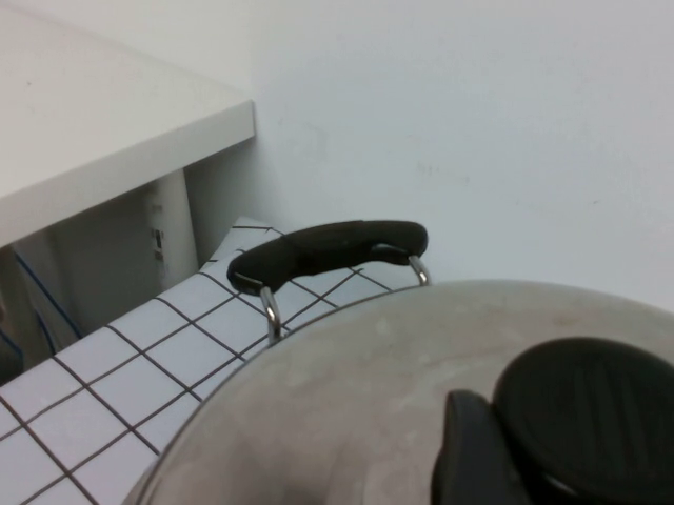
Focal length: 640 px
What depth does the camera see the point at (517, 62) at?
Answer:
about 37.9 cm
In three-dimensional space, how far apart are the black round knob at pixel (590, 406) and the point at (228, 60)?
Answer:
about 50.8 cm
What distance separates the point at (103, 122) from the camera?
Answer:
about 51.4 cm
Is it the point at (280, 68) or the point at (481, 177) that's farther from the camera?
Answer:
the point at (280, 68)
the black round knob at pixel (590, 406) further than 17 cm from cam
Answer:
no
